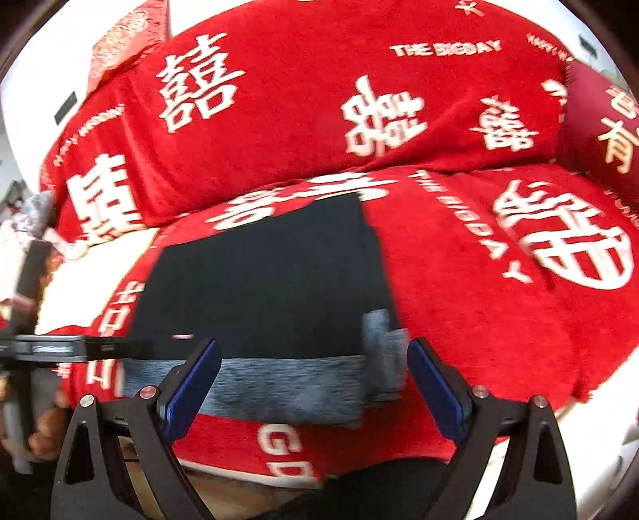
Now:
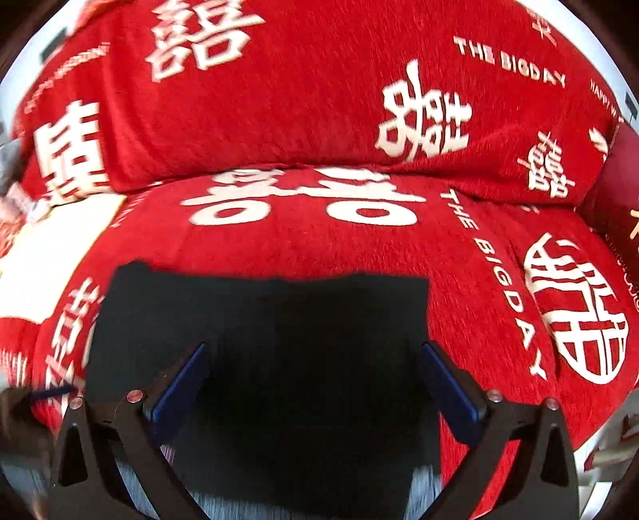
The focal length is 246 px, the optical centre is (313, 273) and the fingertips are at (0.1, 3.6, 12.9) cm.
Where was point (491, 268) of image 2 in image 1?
[455, 213]
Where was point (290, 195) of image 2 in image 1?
[288, 199]
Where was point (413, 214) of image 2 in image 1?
[383, 192]
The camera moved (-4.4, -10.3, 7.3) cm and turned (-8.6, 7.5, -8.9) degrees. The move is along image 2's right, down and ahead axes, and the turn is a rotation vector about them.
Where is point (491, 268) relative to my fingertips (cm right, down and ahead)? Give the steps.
Match in image 1: (455, 213)
Lens distortion: too large to triangulate
Depth: about 25.5 cm
Right of the camera: about 22.7 cm
Down from the camera: about -0.6 cm
Offset = (right, down, depth) - fingertips = (22.7, -0.6, 25.5) - (0.1, 3.6, 12.9) = (22.6, -4.2, 12.6) cm
Between the fingers? no
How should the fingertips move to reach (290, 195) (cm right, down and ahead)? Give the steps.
Match in image 1: (288, 199)
Lens distortion: small
With the camera's turn undone = (288, 199) rotated by (8.6, -7.5, 8.9) degrees = (268, 149)
Shift in y = 149 - 195 = -46 px
Pixels from centre = 149 - 273 = -124 px
Depth = (focal length * move down - pixels from centre * move ahead) / shift = (246 * (-10.3) - (-124) * 7.3) / (-46) = (-2533.8 - (-905.2)) / (-46) = -1628.6 / (-46) = 35.4 cm
Right of the camera: about -3.5 cm
Down from the camera: about -11.6 cm
Offset = (right, down, depth) - fingertips = (-3.5, -11.6, 35.4) - (0.1, 3.6, 12.9) = (-3.6, -15.2, 22.5) cm
Between the fingers? no
